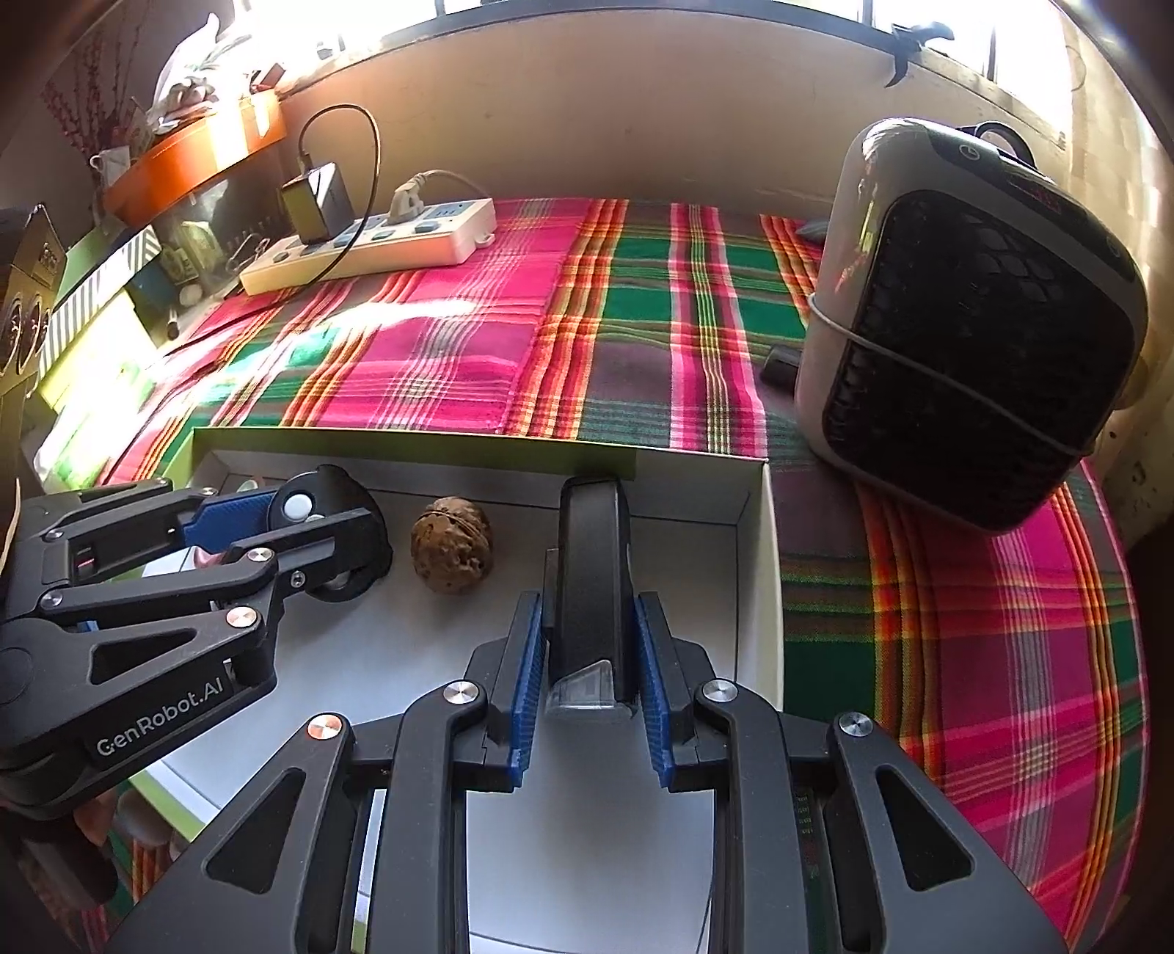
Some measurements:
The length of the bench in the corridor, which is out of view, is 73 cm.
[request] Check whether the brown walnut at 450,541 measures more than 10 mm from side to side. (yes/no)
[reply] yes
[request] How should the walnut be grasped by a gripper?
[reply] The walnut should be gripped around its sides with gentle, even pressure so that it neither slips nor cracks.
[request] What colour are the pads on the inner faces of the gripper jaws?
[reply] The pads on the inner faces of the gripper jaws are blue.
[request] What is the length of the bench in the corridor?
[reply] 73 cm
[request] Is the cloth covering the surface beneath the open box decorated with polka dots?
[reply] No, the cloth has a plaid pattern rather than polka dots.
